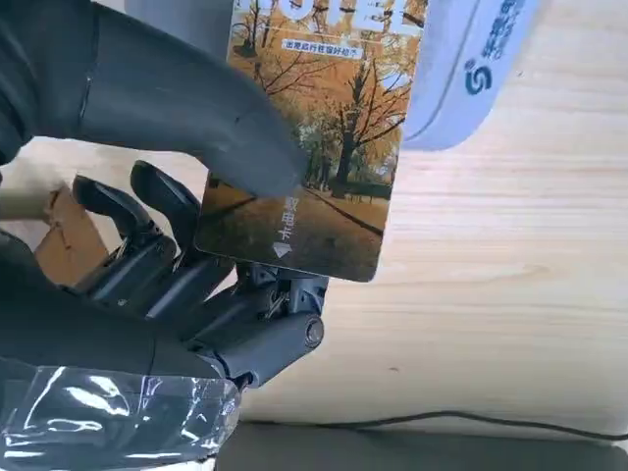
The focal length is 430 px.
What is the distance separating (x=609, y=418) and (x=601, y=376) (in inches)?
2.87

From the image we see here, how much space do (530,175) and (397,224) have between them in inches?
2.62

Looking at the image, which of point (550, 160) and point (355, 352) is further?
point (355, 352)

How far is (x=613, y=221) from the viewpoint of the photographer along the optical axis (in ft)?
0.72

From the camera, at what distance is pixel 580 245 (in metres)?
0.23

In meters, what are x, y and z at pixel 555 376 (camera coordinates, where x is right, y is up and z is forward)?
(0.178, -0.104, 0.321)

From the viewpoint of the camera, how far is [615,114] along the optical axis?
0.18 meters

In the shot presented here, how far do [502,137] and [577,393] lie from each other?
249 millimetres

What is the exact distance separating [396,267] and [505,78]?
0.12 meters

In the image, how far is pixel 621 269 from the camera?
0.794 feet

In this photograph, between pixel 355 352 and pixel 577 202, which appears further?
pixel 355 352

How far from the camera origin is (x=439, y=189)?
0.703 ft

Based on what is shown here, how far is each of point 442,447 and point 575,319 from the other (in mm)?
169

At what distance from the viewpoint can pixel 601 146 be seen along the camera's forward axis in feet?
0.63

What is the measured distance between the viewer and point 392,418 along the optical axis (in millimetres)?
388

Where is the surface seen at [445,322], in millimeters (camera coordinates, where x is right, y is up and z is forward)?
(87, -58, 288)

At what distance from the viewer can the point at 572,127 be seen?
0.19 m

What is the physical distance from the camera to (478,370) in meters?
0.32

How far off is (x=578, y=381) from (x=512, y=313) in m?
0.10

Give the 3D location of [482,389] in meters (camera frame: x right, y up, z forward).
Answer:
(0.133, -0.122, 0.342)
